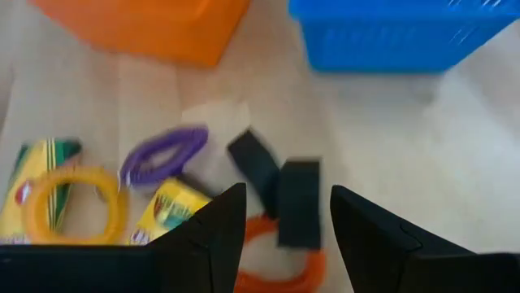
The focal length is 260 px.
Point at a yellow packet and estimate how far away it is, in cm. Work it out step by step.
Location: (177, 200)
Opposite edges: (130, 237), (191, 188)
Size in pixels = sqrt((191 - 130)^2 + (237 - 188)^2) = 78 px
Physical size: about 4.1 cm
Distance from the camera = focal length * physical size / size in pixels = 260 * 4.1 / 78 = 13.7 cm
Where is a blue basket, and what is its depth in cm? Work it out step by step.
Location: (376, 36)
Opposite edges: (304, 36), (492, 36)
Size in pixels = 492 - 304 = 188 px
Physical size: about 9.2 cm
Distance from the camera = focal length * physical size / size in pixels = 260 * 9.2 / 188 = 12.7 cm
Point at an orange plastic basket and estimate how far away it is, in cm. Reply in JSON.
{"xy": [172, 29], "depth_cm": 16.4}
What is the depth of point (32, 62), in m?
0.245
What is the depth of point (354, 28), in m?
0.130
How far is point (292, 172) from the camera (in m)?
0.126
